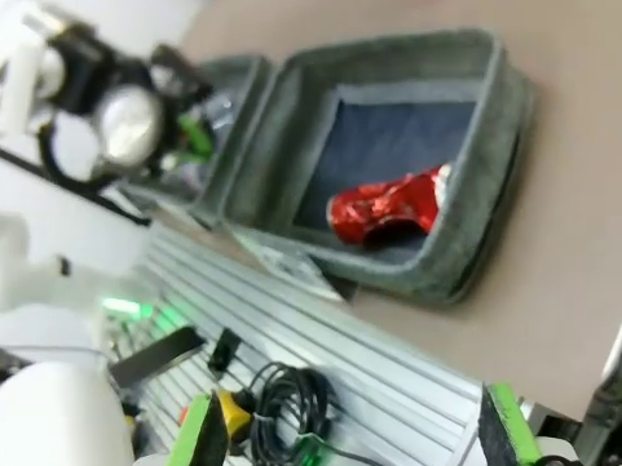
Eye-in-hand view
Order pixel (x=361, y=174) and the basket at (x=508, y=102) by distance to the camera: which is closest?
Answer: That's the basket at (x=508, y=102).
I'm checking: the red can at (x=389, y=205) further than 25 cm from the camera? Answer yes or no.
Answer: Yes
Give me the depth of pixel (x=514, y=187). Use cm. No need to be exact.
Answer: It's roughly 37 cm from the lens.
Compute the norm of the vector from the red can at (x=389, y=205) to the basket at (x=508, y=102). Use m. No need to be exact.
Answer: The distance is about 0.13 m.
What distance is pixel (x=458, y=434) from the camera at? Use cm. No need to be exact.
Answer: 45 cm, roughly.
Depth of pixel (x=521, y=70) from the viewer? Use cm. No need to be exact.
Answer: I'd say 40 cm.
